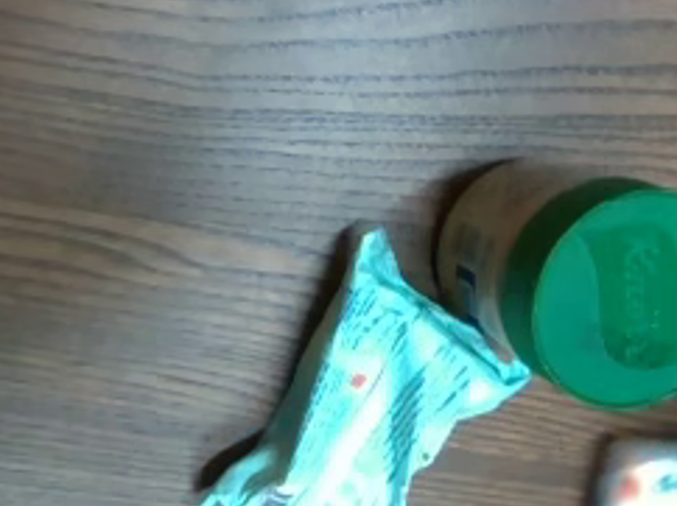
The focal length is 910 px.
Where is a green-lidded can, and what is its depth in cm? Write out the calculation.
Location: (591, 269)
Endpoints: (541, 372), (637, 180)
Apparent size = √((637 - 541)² + (372 - 180)²) = 215 px
Real size ≈ 5.9 cm
Depth = focal length · real size / apparent size = 910 · 5.9 / 215 = 25.0 cm
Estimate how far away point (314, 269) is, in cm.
33.1
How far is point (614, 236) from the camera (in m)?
0.252
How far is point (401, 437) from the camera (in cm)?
31.8
